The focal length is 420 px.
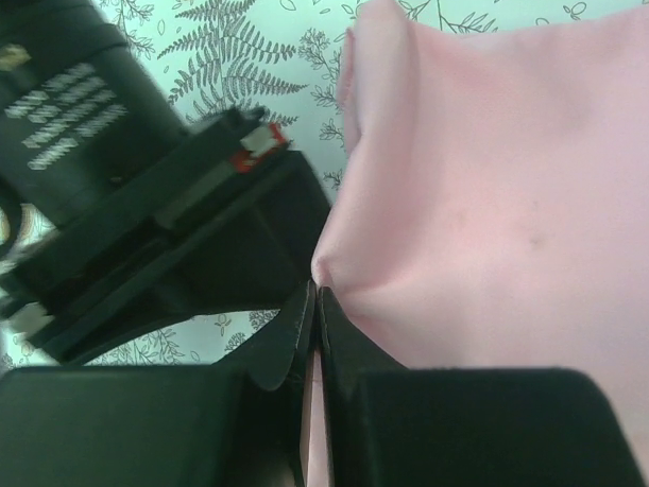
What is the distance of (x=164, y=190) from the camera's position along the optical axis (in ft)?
0.386

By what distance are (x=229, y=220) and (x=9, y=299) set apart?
63 millimetres

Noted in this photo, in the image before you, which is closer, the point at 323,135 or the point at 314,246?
the point at 314,246

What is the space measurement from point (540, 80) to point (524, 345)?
0.346 feet

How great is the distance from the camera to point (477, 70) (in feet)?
0.558

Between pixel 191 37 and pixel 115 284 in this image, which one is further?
pixel 191 37

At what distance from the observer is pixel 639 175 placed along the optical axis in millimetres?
156

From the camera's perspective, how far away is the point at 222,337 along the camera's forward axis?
0.236 meters

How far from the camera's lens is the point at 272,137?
133 millimetres

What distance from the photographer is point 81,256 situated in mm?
111

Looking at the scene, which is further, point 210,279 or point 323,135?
point 323,135

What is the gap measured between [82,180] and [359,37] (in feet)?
0.387

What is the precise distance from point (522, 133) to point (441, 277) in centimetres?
6.7

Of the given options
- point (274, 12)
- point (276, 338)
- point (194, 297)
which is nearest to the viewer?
point (276, 338)

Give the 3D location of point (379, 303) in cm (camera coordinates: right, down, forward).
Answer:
(2.2, 2.4, 16.6)

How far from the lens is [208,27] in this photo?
0.251 m

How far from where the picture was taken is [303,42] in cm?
22.6

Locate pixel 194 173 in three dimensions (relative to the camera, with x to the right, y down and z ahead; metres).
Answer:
(-0.038, -0.020, 0.121)

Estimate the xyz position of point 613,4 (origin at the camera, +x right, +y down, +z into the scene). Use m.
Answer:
(0.120, -0.099, 0.172)

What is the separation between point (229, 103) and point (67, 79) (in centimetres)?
13.6

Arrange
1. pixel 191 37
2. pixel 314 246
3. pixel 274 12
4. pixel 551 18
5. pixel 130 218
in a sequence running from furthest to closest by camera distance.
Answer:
pixel 191 37 > pixel 274 12 > pixel 551 18 > pixel 314 246 > pixel 130 218

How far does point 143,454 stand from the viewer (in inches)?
1.15
